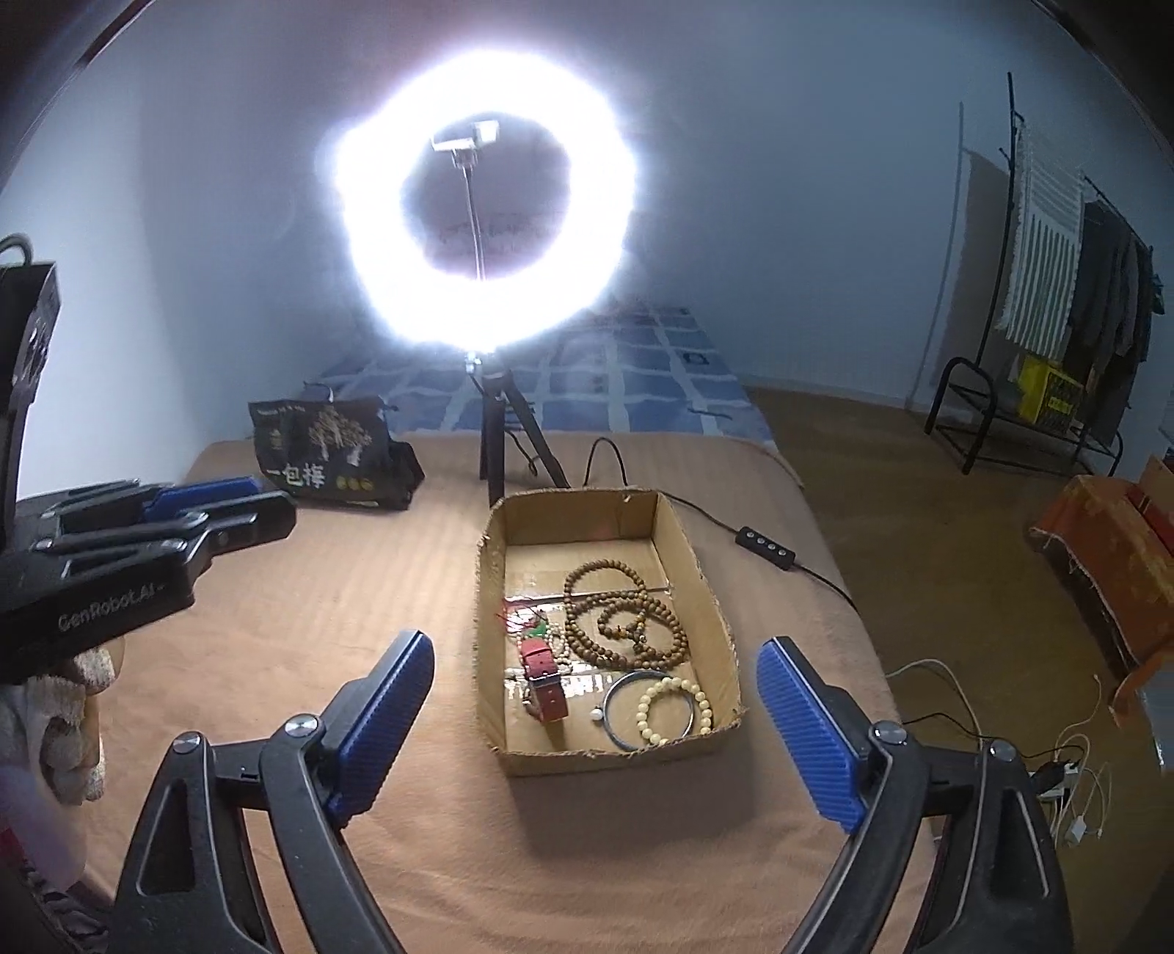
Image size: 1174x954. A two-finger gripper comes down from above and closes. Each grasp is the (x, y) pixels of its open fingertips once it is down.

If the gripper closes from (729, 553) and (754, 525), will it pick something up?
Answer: Yes

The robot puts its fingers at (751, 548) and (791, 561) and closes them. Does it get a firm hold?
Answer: No

